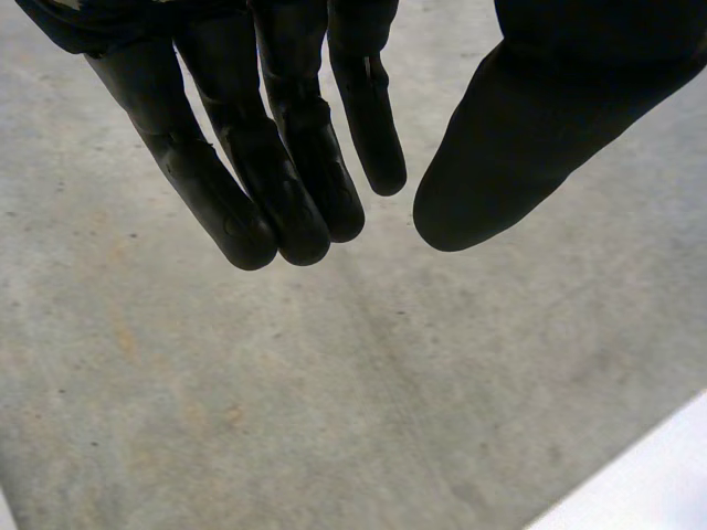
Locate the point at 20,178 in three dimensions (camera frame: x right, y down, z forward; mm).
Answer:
(-535, -145, 688)

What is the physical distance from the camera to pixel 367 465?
70.9 cm

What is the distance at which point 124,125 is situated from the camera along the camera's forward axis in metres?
0.733

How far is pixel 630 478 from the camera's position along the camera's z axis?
0.728 m

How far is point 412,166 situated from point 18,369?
2.386ft

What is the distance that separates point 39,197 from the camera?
0.687 meters

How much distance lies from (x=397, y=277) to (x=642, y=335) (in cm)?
52.1

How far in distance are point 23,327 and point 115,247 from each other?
0.173 meters

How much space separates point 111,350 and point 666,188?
1145 millimetres

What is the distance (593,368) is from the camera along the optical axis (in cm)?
82.7

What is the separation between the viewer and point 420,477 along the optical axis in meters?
0.722

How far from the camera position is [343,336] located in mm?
742

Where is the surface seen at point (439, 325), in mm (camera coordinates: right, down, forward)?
(152, 102, 781)

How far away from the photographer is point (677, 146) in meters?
0.981

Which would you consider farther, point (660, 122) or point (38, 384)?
point (660, 122)

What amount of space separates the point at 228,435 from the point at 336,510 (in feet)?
0.688

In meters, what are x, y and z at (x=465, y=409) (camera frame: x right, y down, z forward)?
(0.195, 0.247, 0.761)

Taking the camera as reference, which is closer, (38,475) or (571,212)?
(38,475)

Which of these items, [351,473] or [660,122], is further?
[660,122]

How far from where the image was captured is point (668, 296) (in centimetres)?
89.4

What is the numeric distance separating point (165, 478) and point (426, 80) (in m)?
0.851
